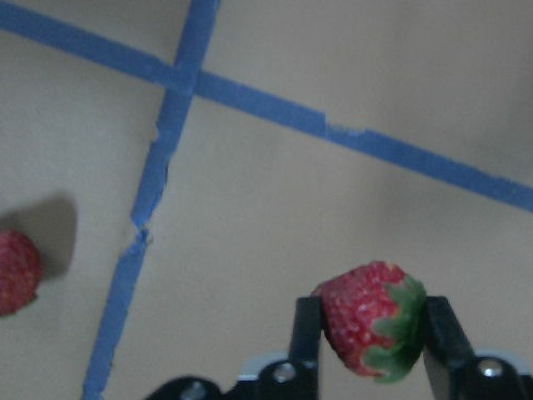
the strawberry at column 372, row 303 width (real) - 1.1 inches.
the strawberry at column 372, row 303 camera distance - 5.3 inches.
